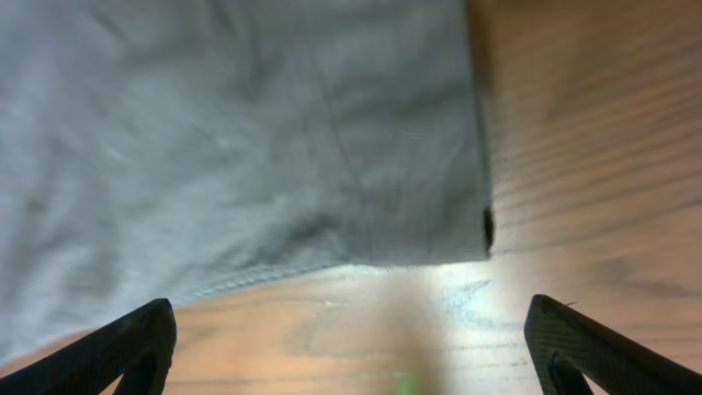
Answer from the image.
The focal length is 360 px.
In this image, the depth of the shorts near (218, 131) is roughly 136 millimeters.
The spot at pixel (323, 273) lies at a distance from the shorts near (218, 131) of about 84 millimeters.
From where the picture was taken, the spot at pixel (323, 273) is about 177 millimeters away.
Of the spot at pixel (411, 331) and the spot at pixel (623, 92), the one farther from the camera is the spot at pixel (411, 331).
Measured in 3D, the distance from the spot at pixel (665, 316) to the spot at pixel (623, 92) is 127 millimeters.
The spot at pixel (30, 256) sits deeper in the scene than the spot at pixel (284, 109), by 66 millimeters.
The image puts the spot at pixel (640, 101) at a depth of 114 millimeters.
